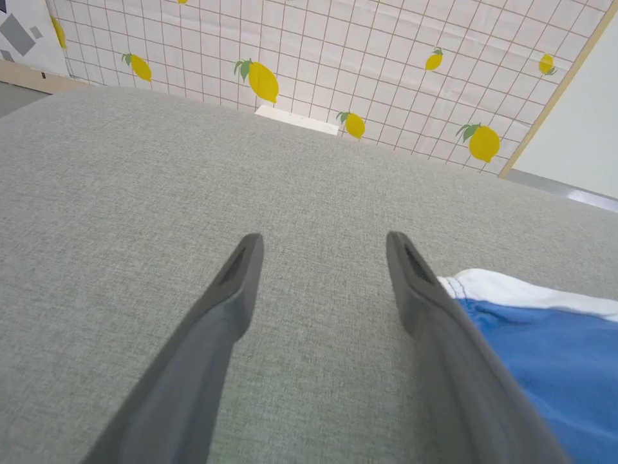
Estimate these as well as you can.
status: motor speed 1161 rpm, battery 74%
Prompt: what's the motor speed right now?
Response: the motor speed is 1161 rpm.

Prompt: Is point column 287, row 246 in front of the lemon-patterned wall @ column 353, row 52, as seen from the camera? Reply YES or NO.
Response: YES

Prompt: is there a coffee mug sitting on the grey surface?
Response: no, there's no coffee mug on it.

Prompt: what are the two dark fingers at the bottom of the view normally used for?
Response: they're normally used for gripping and picking things up.

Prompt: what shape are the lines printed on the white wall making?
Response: they cross to make a grid of squares.

